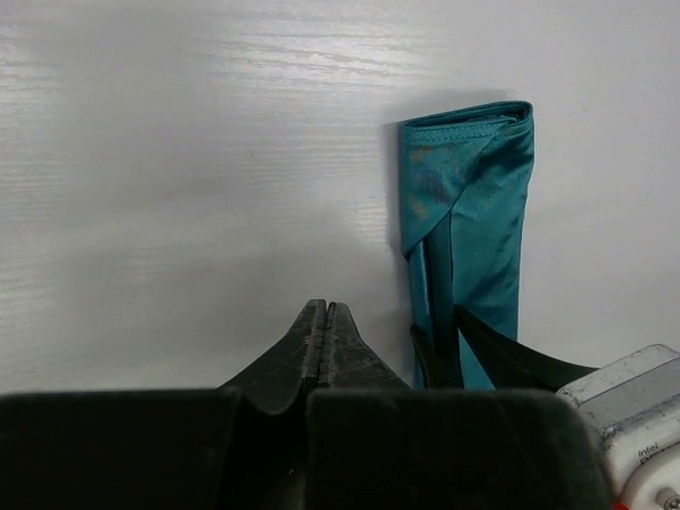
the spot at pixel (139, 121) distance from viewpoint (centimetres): 17.5
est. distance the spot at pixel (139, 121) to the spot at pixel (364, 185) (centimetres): 10.9
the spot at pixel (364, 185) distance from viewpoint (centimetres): 23.2
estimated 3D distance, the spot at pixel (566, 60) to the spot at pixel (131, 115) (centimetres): 24.6
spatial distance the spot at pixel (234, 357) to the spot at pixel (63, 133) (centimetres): 12.9
